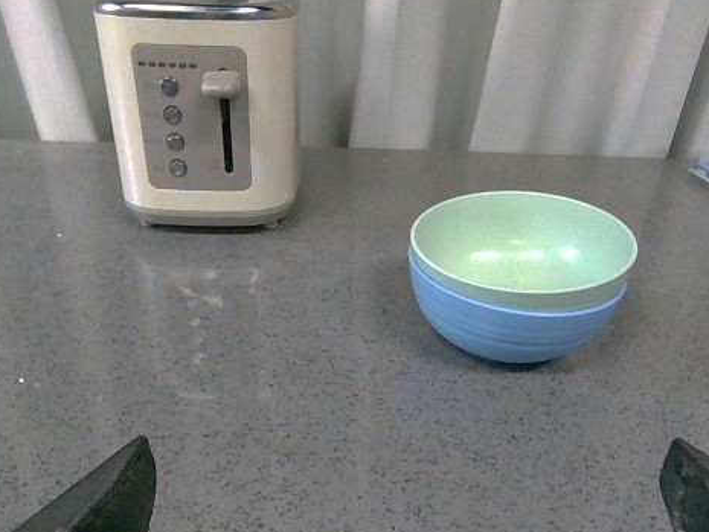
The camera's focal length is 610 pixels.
<question>Along the approach axis only, how far from the fingertips to the green bowl located at <522, 249>?
[A] 34 cm
[B] 48 cm</question>
<answer>A</answer>
<question>What's the depth of the blue bowl located at <516, 328> in this frame?
[A] 122 cm
[B] 80 cm
[C] 53 cm
[D] 34 cm</question>
<answer>D</answer>
<question>How far is the blue bowl located at <516, 328> laterally from where the fingertips are?
[A] right by 9 cm
[B] left by 9 cm</question>
<answer>A</answer>
<question>How big is the sideways gap from the hand to the green bowl located at <522, 249>, and which way?
[A] right by 12 cm
[B] left by 12 cm</question>
<answer>A</answer>
